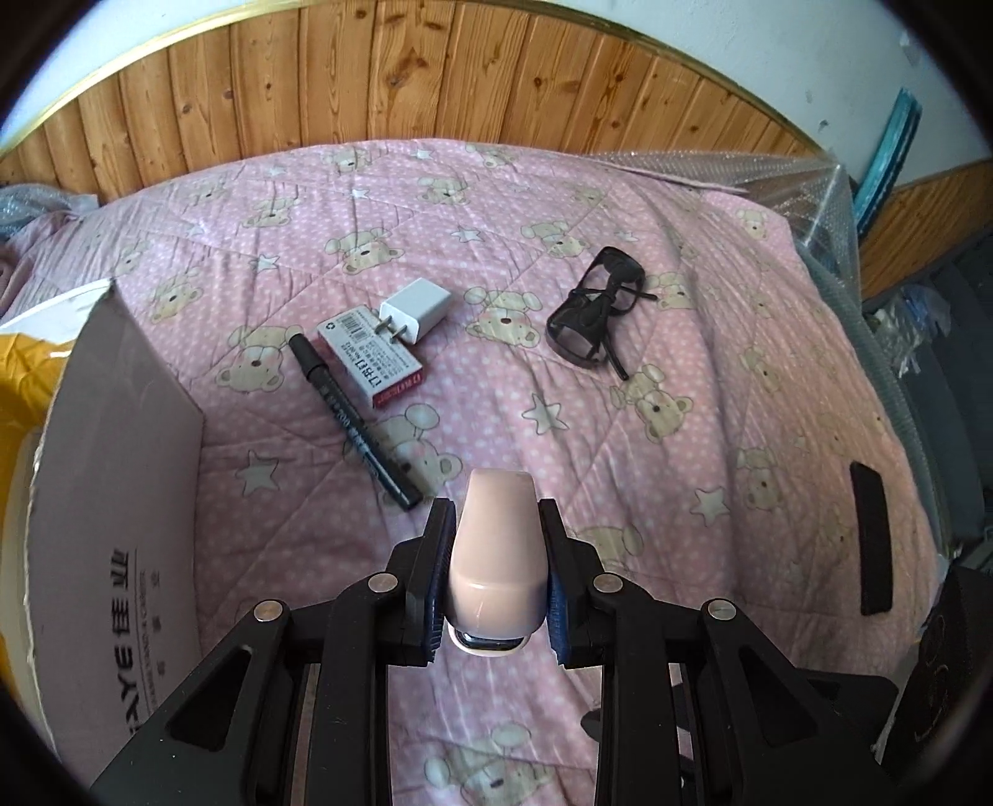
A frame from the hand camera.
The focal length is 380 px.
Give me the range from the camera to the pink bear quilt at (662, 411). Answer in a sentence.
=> From where the picture was taken, the pink bear quilt at (662, 411) is about 25.5 cm away.
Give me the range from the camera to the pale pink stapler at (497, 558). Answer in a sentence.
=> From where the picture was taken, the pale pink stapler at (497, 558) is about 8.1 cm away.
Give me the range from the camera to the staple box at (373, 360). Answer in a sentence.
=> From where the picture was taken, the staple box at (373, 360) is about 21.6 cm away.
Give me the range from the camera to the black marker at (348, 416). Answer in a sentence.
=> From where the picture was taken, the black marker at (348, 416) is about 19.9 cm away.
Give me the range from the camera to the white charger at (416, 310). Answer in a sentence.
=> From where the picture was taken, the white charger at (416, 310) is about 22.9 cm away.
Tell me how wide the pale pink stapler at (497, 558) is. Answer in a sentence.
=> The width of the pale pink stapler at (497, 558) is 2.2 cm.
